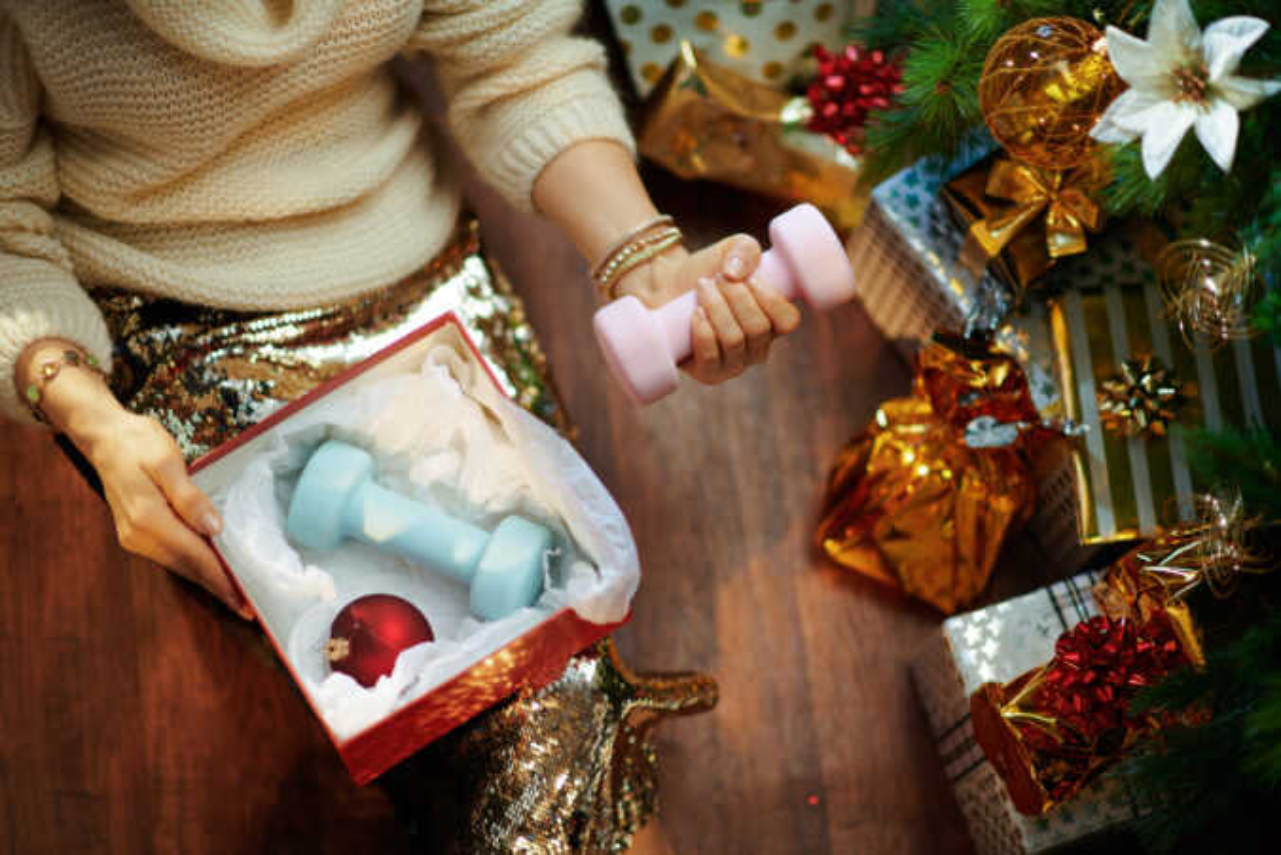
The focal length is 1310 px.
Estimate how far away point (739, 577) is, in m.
1.210
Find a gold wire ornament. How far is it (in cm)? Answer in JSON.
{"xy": [1046, 90], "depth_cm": 81.4}
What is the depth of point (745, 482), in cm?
124.4
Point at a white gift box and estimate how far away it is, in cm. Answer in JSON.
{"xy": [450, 474], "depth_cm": 89.1}
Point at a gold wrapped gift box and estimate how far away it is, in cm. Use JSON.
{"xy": [745, 139], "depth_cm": 123.3}
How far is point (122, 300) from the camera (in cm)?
90.5
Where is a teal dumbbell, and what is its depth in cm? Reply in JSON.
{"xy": [415, 531], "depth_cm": 85.7}
